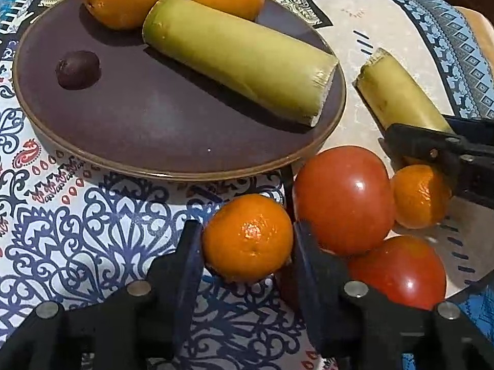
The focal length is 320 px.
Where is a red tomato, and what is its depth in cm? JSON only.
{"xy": [343, 194], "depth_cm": 11.6}
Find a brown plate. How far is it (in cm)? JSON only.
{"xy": [153, 118], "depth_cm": 14.7}
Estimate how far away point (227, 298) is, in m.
0.114
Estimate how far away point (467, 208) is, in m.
0.179
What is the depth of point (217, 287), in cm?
11.5
